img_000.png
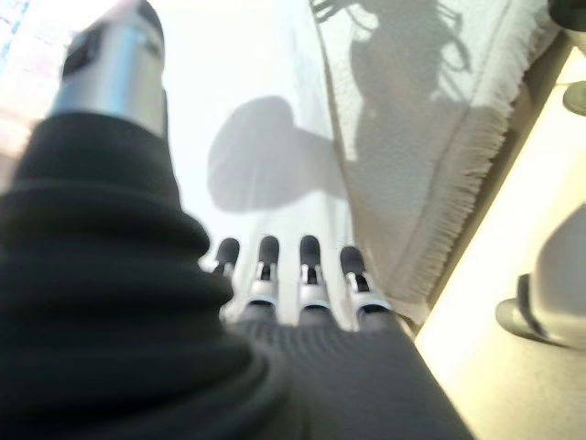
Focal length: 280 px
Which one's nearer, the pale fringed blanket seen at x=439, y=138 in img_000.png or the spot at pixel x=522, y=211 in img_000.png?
the pale fringed blanket seen at x=439, y=138 in img_000.png

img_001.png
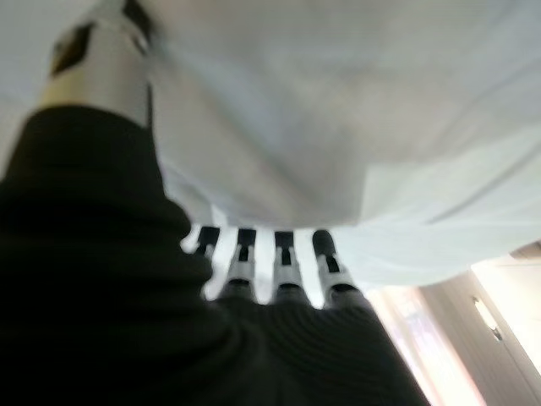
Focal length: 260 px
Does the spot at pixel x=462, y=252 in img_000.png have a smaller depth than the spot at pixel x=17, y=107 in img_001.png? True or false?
false

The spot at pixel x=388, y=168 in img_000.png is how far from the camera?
35.6 centimetres

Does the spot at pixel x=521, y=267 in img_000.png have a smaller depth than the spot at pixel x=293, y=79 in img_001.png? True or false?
false

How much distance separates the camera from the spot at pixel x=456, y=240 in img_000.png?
40.5 centimetres

